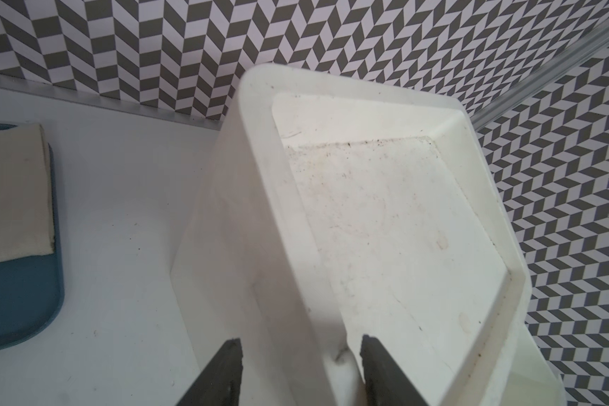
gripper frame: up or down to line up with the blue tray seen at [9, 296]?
Down
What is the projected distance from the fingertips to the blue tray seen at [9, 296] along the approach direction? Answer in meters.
0.106 m
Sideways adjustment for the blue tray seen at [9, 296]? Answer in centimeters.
Left by 27.2 cm
